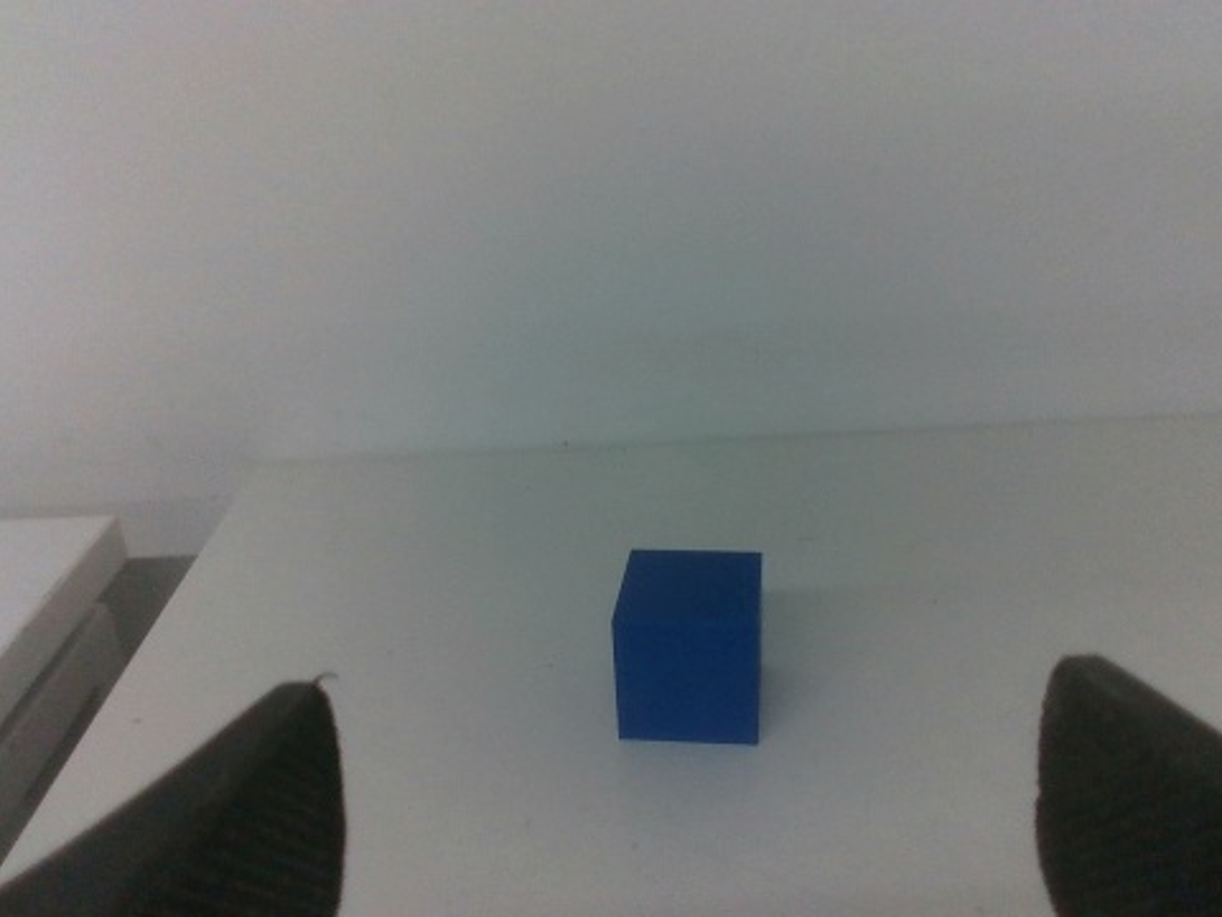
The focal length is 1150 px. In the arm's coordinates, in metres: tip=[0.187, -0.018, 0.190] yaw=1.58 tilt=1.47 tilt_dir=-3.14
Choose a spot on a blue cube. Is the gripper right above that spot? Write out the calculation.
Blue cube: at (691, 645)
Where the gripper would land: below the image
Offset right in the image ~ 0.010 m
Offset up in the image ~ 0.232 m
Image right, in the arm's axes = (cos(yaw), sin(yaw)) = (cos(1.58), sin(1.58)) = (-0.009, 1.000)
Image up, in the arm's axes = (-sin(yaw), cos(yaw)) = (-1.000, -0.009)
Move = offset right * image right + offset up * image up = 0.010 * (-0.009, 1.000) + 0.232 * (-1.000, -0.009) = (-0.232, 0.008) m
Target = tip + move = (0.187, -0.018) + (-0.232, 0.008) = (-0.045, -0.010) m
Length of the move = sqrt((-0.232)**2 + 0.008**2) = 0.232 m
Lined up (within 0.02 m)? 0.232 >= 0.02, so no
